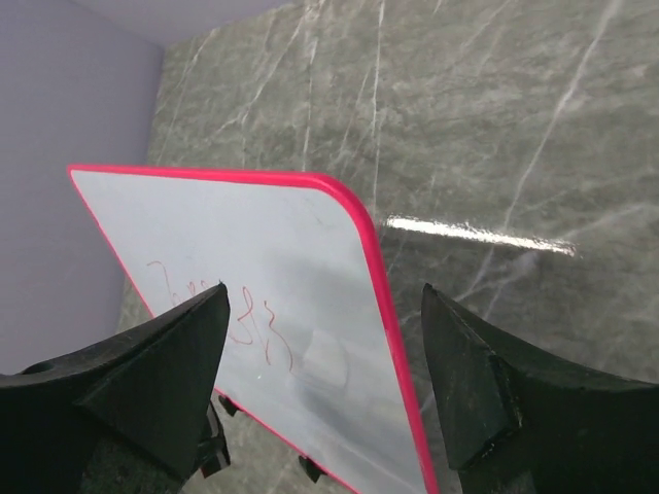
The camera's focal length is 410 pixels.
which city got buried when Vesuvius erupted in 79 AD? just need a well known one Pompeii was buried by the eruption.
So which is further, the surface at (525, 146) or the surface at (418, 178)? The surface at (418, 178) sits farther back.
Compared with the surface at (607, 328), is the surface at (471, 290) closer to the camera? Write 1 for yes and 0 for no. 0
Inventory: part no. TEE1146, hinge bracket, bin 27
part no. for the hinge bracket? TEE1146
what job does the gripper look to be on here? Probably handling or wiping a whiteboard
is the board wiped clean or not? No, it still has some thin red marks on it.
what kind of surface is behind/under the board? A shiny grey marble-look surface with white veins.
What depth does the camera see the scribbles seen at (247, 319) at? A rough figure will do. About 0.30 m.
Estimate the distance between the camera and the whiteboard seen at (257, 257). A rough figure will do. Maybe 0.24 m.
